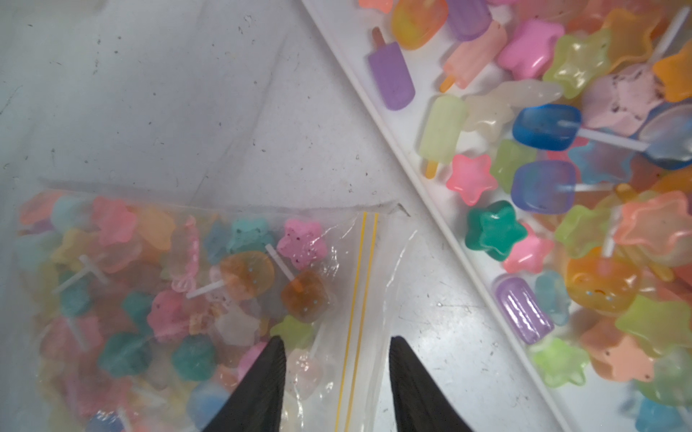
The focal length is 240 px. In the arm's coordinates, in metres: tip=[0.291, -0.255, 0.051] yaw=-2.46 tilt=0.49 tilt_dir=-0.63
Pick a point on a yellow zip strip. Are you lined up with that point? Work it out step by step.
Yellow zip strip: at (363, 212)
Spot straight below the gripper: (348, 319)
Offset right in the image ≈ 0.008 m
Offset up in the image ≈ 0.051 m
Image right, in the arm's axes = (cos(yaw), sin(yaw)) = (cos(-2.46), sin(-2.46)) = (-0.777, -0.630)
Image up, in the arm's axes = (-sin(yaw), cos(yaw)) = (0.630, -0.777)
Move = offset right * image right + offset up * image up = 0.008 * (-0.777, -0.630) + 0.051 * (0.630, -0.777) = (0.026, -0.045) m
Target = tip + move = (0.291, -0.255) + (0.026, -0.045) = (0.317, -0.300) m
Distance to move = sqrt(0.026^2 + (-0.045)^2) = 0.052 m
Lined up (within 0.02 m)? 0.052 >= 0.02, so no
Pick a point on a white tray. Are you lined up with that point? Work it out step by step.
White tray: at (587, 408)
Spot straight below the gripper: (348, 319)
Offset right in the image ≈ 0.112 m
Offset up in the image ≈ -0.035 m
Image right, in the arm's axes = (cos(yaw), sin(yaw)) = (cos(-2.46), sin(-2.46)) = (-0.777, -0.630)
Image up, in the arm's axes = (-sin(yaw), cos(yaw)) = (0.630, -0.777)
Move = offset right * image right + offset up * image up = 0.112 * (-0.777, -0.630) + (-0.035) * (0.630, -0.777) = (-0.109, -0.043) m
Target = tip + move = (0.291, -0.255) + (-0.109, -0.043) = (0.182, -0.298) m
Distance to move = sqrt((-0.109)^2 + (-0.043)^2) = 0.117 m
Lined up (within 0.02 m)? 0.117 >= 0.02, so no
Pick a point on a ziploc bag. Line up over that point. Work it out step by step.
Ziploc bag: at (164, 291)
Spot straight below the gripper: (348, 319)
Offset right in the image ≈ -0.091 m
Offset up in the image ≈ 0.015 m
Image right, in the arm's axes = (cos(yaw), sin(yaw)) = (cos(-2.46), sin(-2.46)) = (-0.777, -0.630)
Image up, in the arm's axes = (-sin(yaw), cos(yaw)) = (0.630, -0.777)
Move = offset right * image right + offset up * image up = -0.091 * (-0.777, -0.630) + 0.015 * (0.630, -0.777) = (0.080, 0.046) m
Target = tip + move = (0.291, -0.255) + (0.080, 0.046) = (0.371, -0.209) m
Distance to move = sqrt(0.080^2 + 0.046^2) = 0.092 m
Already lined up (within 0.02 m)? 0.092 >= 0.02, so no
